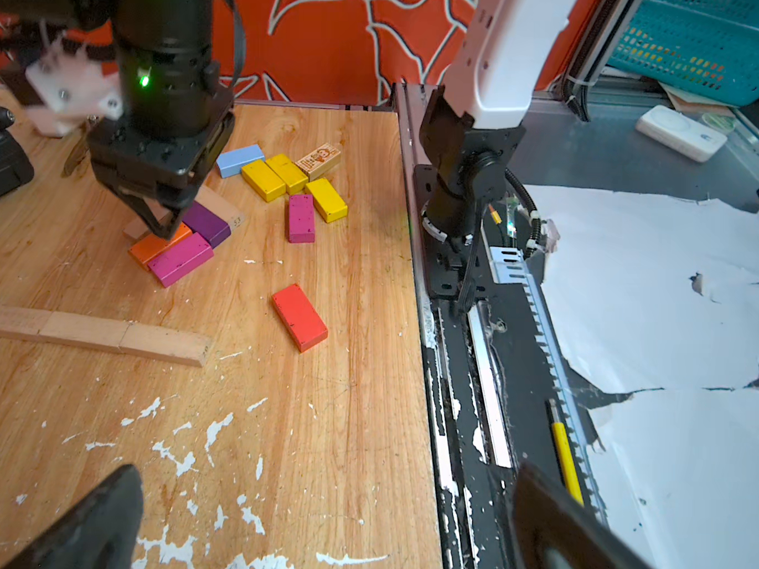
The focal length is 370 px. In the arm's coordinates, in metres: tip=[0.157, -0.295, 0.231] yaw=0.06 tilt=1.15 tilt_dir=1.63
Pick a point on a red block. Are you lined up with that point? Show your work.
Red block: at (298, 317)
Going straight down, the gripper lands at: (324, 551)
Gap right in the picture ≈ -0.027 m
Gap up in the picture ≈ 0.171 m
Picture right, in the arm's axes = (cos(yaw), sin(yaw)) = (cos(0.06), sin(0.06)) = (0.998, 0.060)
Picture up, in the arm's axes = (-sin(yaw), cos(yaw)) = (-0.060, 0.998)
Move = gap right · picture right + gap up · picture up = -0.027 · (0.998, 0.060) + 0.171 · (-0.060, 0.998) = (-0.037, 0.169) m
New position = tip + move = (0.157, -0.295) + (-0.037, 0.169) = (0.120, -0.126) m
Length of the move = √((-0.037)² + 0.169²) = 0.173 m
Lined up (within 0.02 m)? 0.173 ≥ 0.02, so no
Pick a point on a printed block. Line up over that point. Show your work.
Printed block: at (321, 158)
Going straight down, the gripper lands at: (324, 551)
Gap right in the picture ≈ -0.007 m
Gap up in the picture ≈ 0.398 m
Picture right, in the arm's axes = (cos(yaw), sin(yaw)) = (cos(0.06), sin(0.06)) = (0.998, 0.060)
Picture up, in the arm's axes = (-sin(yaw), cos(yaw)) = (-0.060, 0.998)
Move = gap right · picture right + gap up · picture up = -0.007 · (0.998, 0.060) + 0.398 · (-0.060, 0.998) = (-0.031, 0.397) m
New position = tip + move = (0.157, -0.295) + (-0.031, 0.397) = (0.126, 0.102) m
Length of the move = √((-0.031)² + 0.397²) = 0.398 m
Already lined up (within 0.02 m)? 0.398 ≥ 0.02, so no
